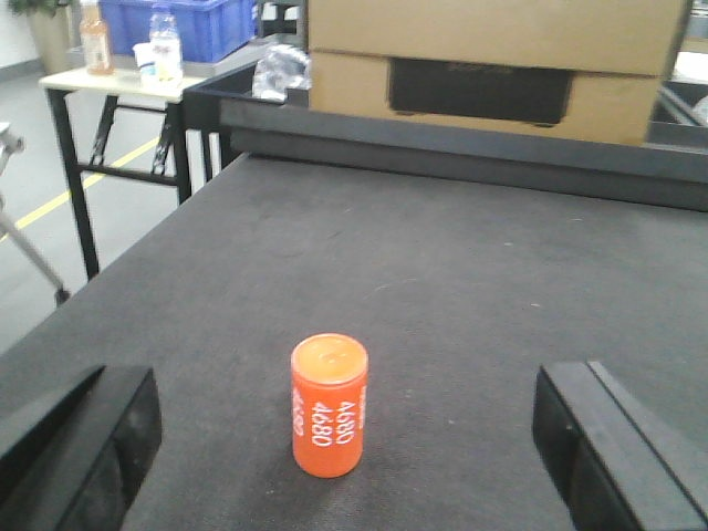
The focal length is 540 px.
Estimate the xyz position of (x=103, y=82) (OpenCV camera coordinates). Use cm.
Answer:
(-58.1, -38.2, 132.8)

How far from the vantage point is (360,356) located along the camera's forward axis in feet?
1.083

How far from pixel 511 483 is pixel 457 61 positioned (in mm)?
536

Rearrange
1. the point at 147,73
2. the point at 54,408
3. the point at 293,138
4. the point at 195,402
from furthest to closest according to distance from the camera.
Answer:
the point at 147,73, the point at 293,138, the point at 195,402, the point at 54,408

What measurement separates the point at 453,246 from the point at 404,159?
203 millimetres

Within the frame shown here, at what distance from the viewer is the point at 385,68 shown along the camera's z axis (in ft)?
2.432

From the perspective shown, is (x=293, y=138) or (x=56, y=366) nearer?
(x=56, y=366)

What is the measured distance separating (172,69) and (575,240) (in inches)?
39.11

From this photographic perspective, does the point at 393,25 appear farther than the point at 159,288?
Yes

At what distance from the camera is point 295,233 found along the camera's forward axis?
627 millimetres

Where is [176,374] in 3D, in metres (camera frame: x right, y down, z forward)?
(-0.130, 0.103, 0.424)

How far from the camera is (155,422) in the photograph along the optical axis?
0.362 ft

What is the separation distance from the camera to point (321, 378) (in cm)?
31.3

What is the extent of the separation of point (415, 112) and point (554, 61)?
185 mm

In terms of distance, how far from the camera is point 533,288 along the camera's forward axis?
550 mm

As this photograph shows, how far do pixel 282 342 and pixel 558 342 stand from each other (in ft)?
0.781

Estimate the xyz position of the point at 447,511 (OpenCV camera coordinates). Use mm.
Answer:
(62, 163, 332)

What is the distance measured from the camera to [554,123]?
2.438 ft

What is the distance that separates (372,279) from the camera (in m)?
0.551

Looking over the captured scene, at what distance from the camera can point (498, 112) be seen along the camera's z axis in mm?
747

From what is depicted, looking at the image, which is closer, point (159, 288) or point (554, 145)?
point (159, 288)

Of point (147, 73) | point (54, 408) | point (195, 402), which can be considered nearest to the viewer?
point (54, 408)

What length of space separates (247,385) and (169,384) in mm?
58
